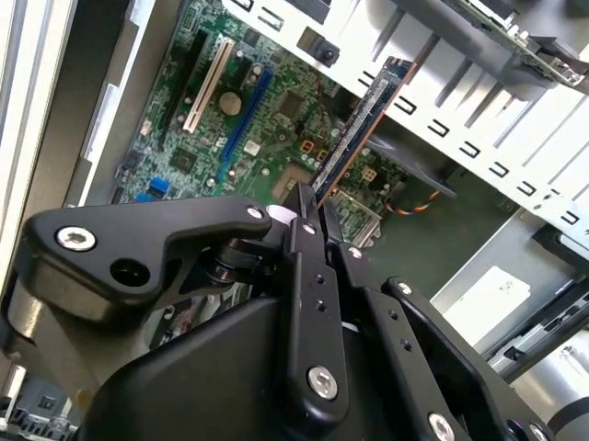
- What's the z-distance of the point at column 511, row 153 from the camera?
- About 36.9 cm.
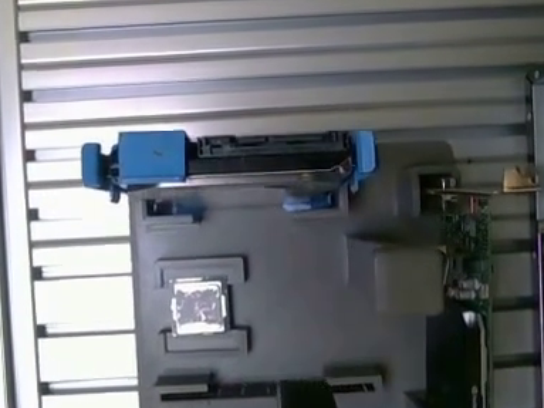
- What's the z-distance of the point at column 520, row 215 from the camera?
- About 38.1 cm.
